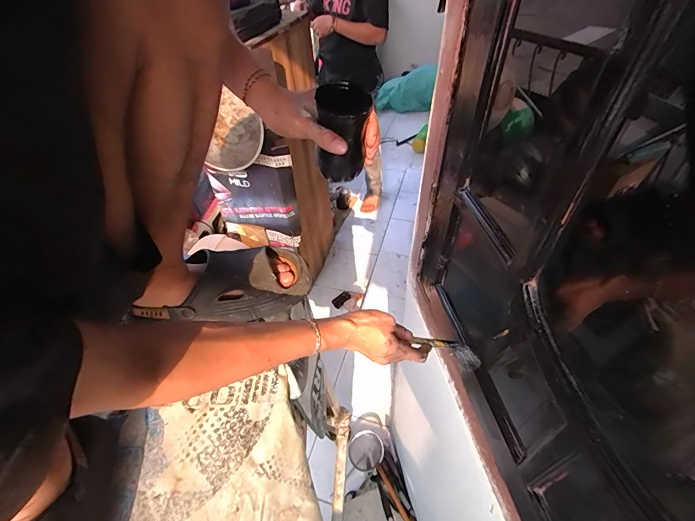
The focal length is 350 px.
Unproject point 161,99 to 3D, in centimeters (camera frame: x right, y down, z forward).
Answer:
(-15.9, -13.7, 30.0)

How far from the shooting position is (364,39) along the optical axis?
1.610 m

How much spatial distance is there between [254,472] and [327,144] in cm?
37.0

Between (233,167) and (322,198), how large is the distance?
29.45 inches

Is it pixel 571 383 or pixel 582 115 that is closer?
pixel 571 383

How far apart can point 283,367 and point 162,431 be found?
16.2cm

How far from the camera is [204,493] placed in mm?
377

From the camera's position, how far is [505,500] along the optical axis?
0.467m

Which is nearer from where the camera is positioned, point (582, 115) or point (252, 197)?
point (582, 115)

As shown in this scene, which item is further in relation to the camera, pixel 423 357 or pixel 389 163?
pixel 389 163

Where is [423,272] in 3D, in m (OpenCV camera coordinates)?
(0.146, 0.023, 0.671)

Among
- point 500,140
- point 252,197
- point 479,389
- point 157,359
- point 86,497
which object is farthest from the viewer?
point 500,140

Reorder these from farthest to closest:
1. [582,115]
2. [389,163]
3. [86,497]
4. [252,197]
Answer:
[389,163] > [252,197] > [582,115] > [86,497]

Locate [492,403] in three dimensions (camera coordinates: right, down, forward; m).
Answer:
(0.197, 0.195, 0.479)

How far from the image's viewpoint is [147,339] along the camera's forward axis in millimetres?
301

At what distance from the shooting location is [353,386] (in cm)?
150.2

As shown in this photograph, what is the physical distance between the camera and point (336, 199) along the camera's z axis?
234.6 centimetres

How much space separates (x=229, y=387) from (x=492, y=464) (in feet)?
1.240

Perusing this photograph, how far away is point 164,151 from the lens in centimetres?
32.8

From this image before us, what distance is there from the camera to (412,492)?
3.594 feet

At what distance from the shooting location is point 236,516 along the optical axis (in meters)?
0.362

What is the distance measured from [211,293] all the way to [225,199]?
108.5 centimetres

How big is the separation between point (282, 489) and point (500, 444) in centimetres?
28.1
